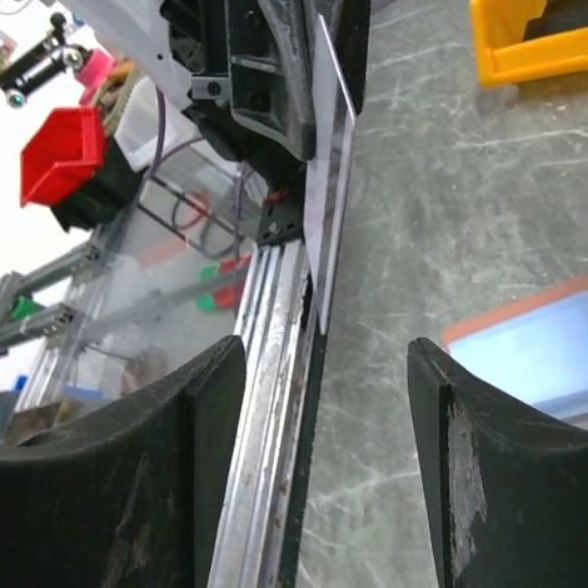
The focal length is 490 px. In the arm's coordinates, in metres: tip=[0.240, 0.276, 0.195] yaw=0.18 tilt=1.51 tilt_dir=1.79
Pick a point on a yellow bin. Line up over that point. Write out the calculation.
Yellow bin: pixel (542, 46)
Where the gripper would land: (536, 471)
Offset right in the picture ≈ 0.085 m
Offset up in the picture ≈ 0.288 m
Picture right, in the arm's axes = (cos(yaw), sin(yaw)) = (cos(0.18), sin(0.18)) = (0.984, 0.179)
Picture up, in the arm's axes = (-sin(yaw), cos(yaw)) = (-0.179, 0.984)
Move = offset right × picture right + offset up × picture up = 0.085 × (0.984, 0.179) + 0.288 × (-0.179, 0.984) = (0.032, 0.299) m
Goal = tip + move = (0.240, 0.276) + (0.032, 0.299) = (0.272, 0.575) m
Distance to move = √(0.032² + 0.299²) = 0.301 m
Lined up already (within 0.02 m)? 0.301 ≥ 0.02, so no
